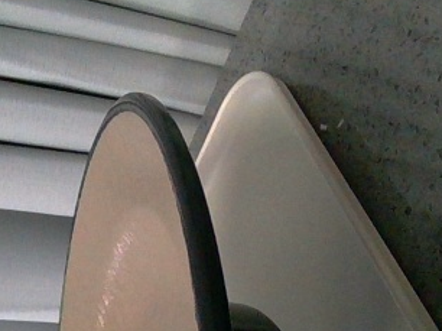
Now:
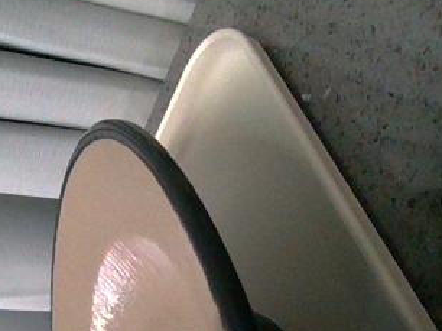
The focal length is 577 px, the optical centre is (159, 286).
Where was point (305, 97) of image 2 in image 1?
[322, 127]
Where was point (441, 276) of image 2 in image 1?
[430, 268]
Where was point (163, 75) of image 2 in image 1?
[202, 111]
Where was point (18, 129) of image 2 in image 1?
[73, 158]
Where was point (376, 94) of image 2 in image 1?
[379, 124]
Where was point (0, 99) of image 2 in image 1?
[60, 131]
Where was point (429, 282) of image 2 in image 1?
[421, 273]
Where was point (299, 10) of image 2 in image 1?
[318, 56]
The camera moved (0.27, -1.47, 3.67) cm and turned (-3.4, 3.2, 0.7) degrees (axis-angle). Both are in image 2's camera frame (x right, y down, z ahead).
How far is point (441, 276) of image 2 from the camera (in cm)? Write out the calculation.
In image 1: (430, 268)
Lens distortion: small
Corrected for the turn = (430, 268) rotated by (3.4, -3.2, -0.7) degrees = (392, 231)
Disparity in x = 392 − 441 = -49 px
Pixels from centre = 392 − 159 = 233 px
Depth = (focal length × move right − pixels from centre × move ahead) / disparity = (577 × 0.27 − 233 × 3.67) / (-49) = (155.79 − 855.11) / (-49) = -699.32 / (-49) = 14.3 cm
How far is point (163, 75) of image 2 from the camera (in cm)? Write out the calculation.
In image 1: (202, 111)
Lens distortion: small
Corrected for the turn = (202, 111) rotated by (3.4, -3.2, -0.7) degrees = (168, 73)
Disparity in x = 168 − 163 = 5 px, too small to triangulate
Estimated depth ≈ 30.7 cm
